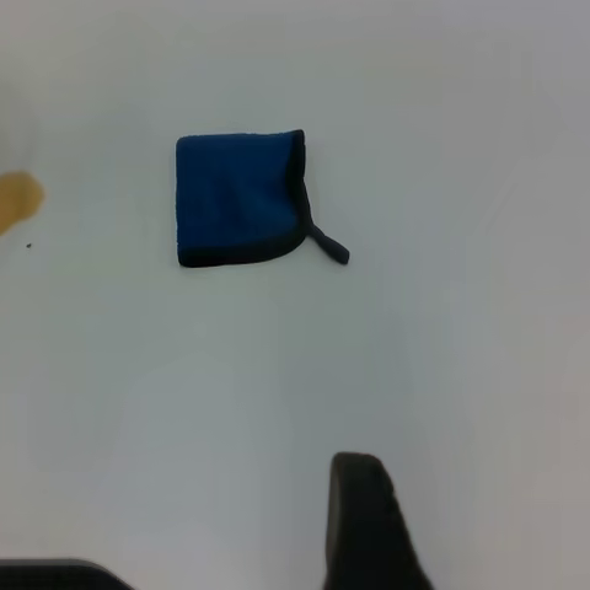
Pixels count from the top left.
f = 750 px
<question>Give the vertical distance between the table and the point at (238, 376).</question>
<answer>~0.00 meters</answer>
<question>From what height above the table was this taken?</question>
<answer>~0.48 meters</answer>
